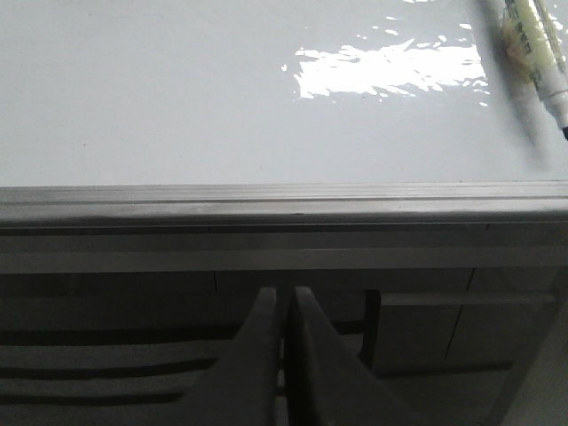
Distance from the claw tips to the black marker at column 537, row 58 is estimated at 212 mm.
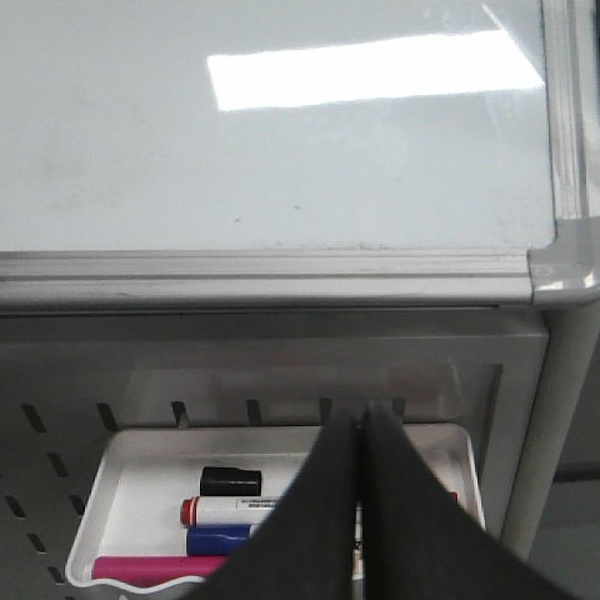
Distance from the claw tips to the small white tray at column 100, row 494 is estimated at 255 mm.
